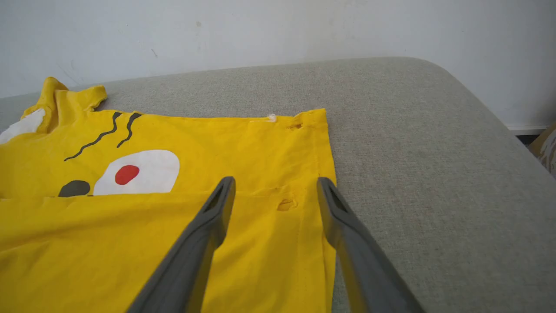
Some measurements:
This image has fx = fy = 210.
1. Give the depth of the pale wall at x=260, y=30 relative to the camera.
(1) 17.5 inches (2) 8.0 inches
1
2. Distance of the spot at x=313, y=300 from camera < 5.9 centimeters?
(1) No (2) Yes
1
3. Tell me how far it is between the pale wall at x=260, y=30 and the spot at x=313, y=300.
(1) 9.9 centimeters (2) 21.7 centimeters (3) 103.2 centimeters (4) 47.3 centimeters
4
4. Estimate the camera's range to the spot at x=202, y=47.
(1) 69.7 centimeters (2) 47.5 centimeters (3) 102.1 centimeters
2
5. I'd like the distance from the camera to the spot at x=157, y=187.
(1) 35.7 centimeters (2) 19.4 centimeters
2
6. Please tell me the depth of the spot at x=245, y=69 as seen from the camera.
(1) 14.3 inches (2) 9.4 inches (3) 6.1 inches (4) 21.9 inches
1
